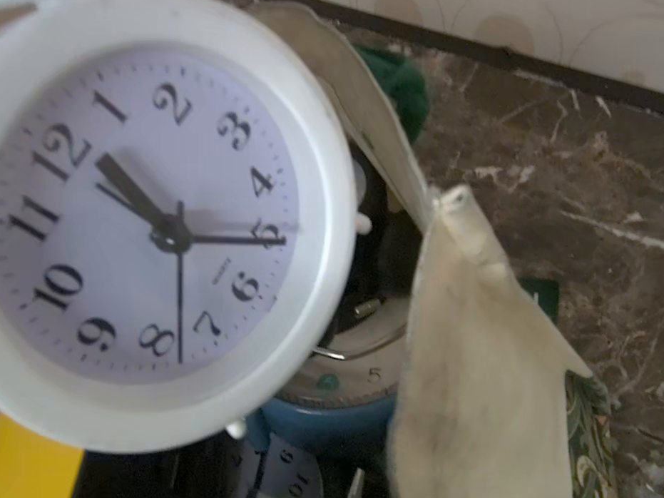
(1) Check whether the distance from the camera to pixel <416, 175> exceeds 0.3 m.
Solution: Nope
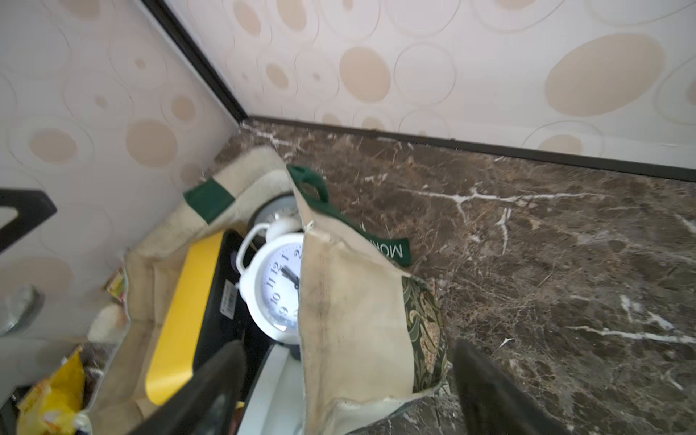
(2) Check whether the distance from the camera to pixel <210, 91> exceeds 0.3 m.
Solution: Yep
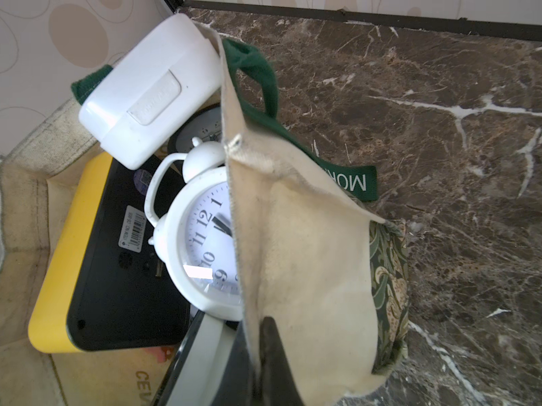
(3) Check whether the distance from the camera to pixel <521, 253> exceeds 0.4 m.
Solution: Nope
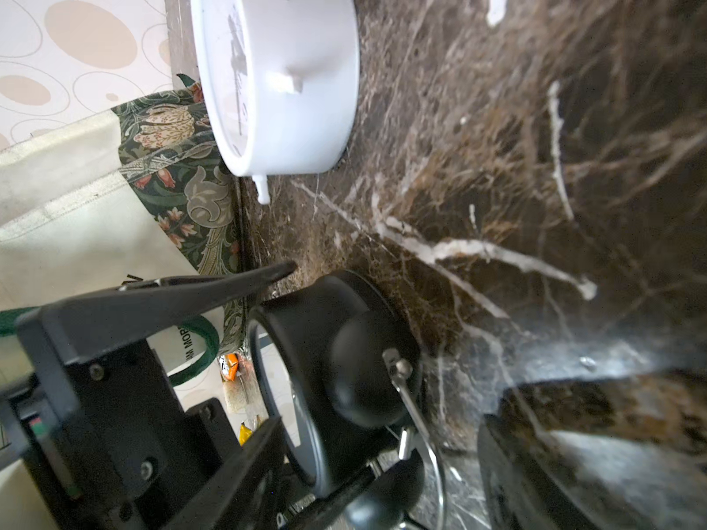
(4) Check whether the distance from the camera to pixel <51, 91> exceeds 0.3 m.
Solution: Yep
